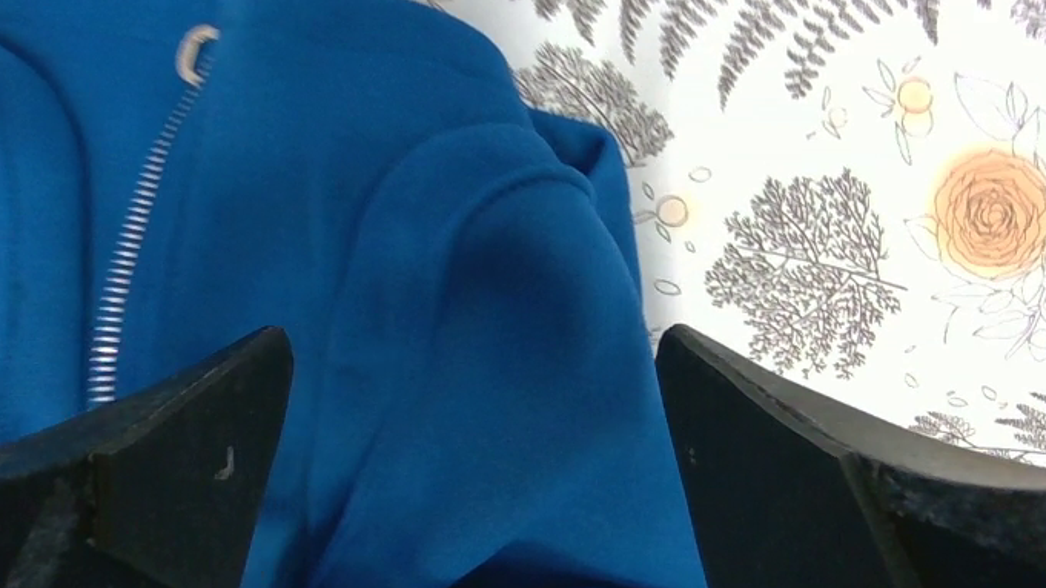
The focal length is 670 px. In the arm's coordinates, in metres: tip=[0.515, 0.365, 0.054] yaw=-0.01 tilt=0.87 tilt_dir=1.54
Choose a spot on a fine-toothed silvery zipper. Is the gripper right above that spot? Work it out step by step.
Fine-toothed silvery zipper: pixel (105, 313)
Spot straight below the gripper: (472, 338)
Offset right in the picture ~ -0.103 m
Offset up in the picture ~ 0.003 m
Picture right, in the arm's axes = (cos(yaw), sin(yaw)) = (cos(-0.01), sin(-0.01)) = (1.000, -0.010)
Picture up, in the arm's axes = (-sin(yaw), cos(yaw)) = (0.010, 1.000)
Move = offset right * picture right + offset up * picture up = -0.103 * (1.000, -0.010) + 0.003 * (0.010, 1.000) = (-0.103, 0.004) m
New position = tip + move = (0.515, 0.365) + (-0.103, 0.004) = (0.412, 0.369) m
Distance to move = sqrt((-0.103)**2 + 0.004**2) = 0.103 m
Lined up (within 0.02 m)? 0.103 >= 0.02, so no
